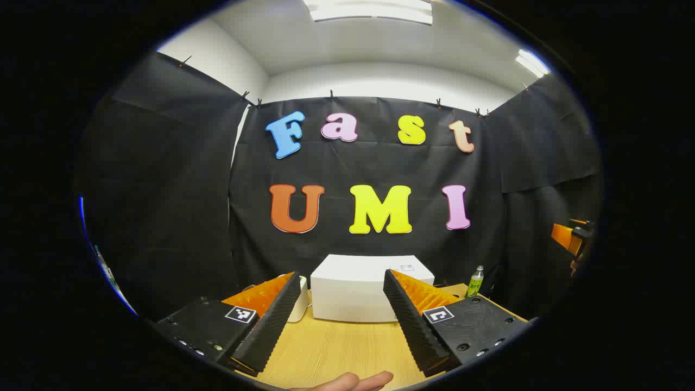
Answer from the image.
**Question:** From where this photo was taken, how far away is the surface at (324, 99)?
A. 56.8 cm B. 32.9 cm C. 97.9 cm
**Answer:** C

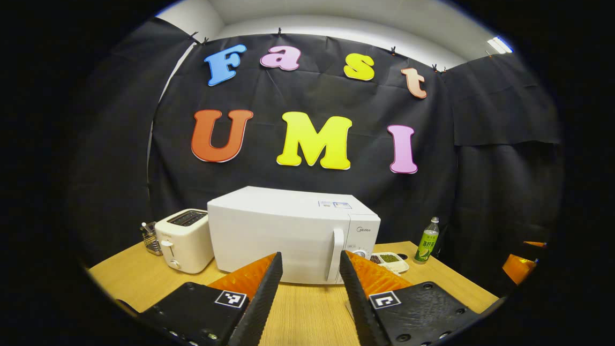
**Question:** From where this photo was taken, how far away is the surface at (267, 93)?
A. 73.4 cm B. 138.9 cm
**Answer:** A

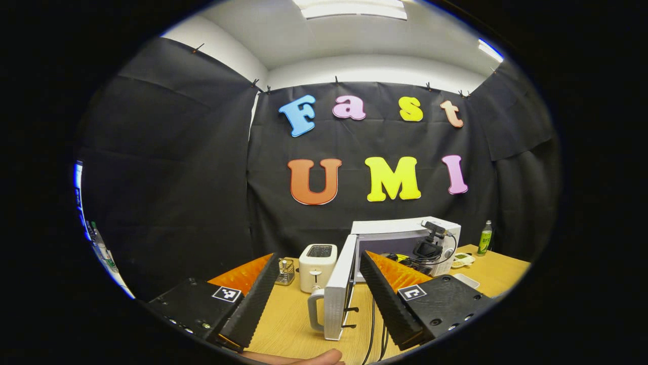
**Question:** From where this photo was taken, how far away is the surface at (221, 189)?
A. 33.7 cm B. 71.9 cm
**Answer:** B

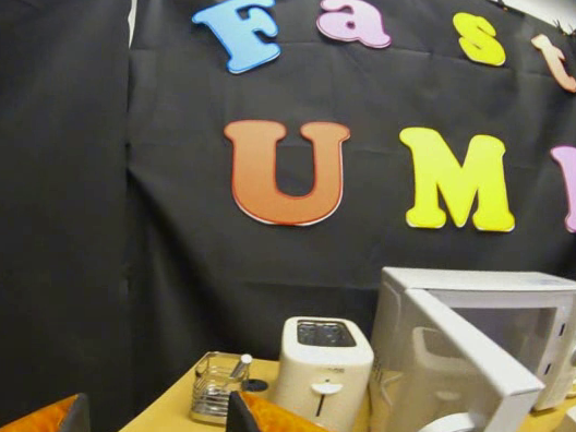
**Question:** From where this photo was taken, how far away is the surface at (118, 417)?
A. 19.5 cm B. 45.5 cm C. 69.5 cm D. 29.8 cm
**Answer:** C

